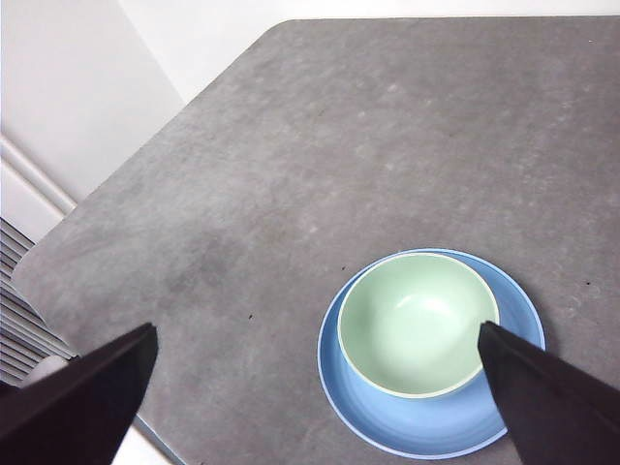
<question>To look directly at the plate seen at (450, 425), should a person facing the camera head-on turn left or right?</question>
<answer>left</answer>
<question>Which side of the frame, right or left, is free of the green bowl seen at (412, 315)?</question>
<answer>left</answer>
